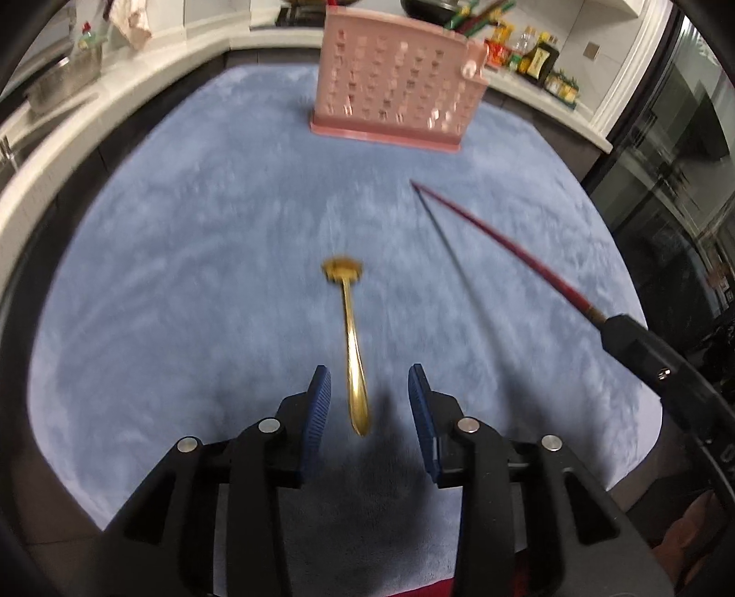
The spot at pixel (x=320, y=410) is how far from the camera? Measure in cm.
9.8 cm
So how far away from us is the spot at pixel (x=485, y=172) in this picture? Measure in cm.
29.9 cm
Depth estimate for the spot at pixel (x=448, y=468), please. Measure in cm.
6.4 cm
Estimate depth: the spot at pixel (x=525, y=202). Measure in cm.
28.9 cm
Work out how far the spot at pixel (x=291, y=385) is from the spot at pixel (x=320, y=410). Measure in cm.
5.8 cm
The spot at pixel (x=175, y=243) is further than the spot at pixel (x=252, y=363) by how much? Measure in cm.
2.5 cm
